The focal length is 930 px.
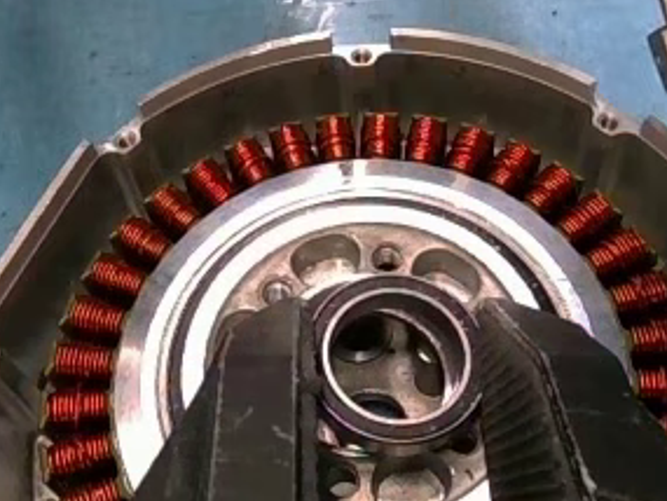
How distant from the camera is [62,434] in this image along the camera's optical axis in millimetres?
108

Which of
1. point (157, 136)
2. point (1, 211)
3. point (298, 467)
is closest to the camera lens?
point (298, 467)

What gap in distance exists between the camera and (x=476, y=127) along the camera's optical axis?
0.126 meters

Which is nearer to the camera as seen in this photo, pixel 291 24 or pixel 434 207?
pixel 434 207

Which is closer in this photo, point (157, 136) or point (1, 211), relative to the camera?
point (157, 136)

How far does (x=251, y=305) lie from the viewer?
0.353 feet

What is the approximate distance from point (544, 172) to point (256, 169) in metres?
0.037

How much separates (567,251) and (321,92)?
0.129 feet

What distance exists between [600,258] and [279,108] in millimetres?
47

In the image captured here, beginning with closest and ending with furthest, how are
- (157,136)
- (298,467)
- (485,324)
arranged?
(298,467) → (485,324) → (157,136)

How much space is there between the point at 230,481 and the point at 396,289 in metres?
0.042

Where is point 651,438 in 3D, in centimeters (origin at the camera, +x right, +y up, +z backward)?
(2.4, -1.5, -7.2)

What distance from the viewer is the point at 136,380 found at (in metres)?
0.107

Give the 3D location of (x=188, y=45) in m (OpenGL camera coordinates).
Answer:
(-0.027, 0.037, -0.169)

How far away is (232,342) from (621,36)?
0.109m

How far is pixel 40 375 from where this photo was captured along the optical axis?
0.113 meters

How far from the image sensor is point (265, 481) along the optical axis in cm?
6.5

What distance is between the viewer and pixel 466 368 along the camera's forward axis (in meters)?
0.098

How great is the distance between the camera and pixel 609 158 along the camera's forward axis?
0.119m

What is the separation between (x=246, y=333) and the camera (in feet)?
0.290

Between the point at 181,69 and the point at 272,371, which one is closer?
the point at 272,371

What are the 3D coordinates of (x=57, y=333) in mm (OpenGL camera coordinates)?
(-35, -11, -115)
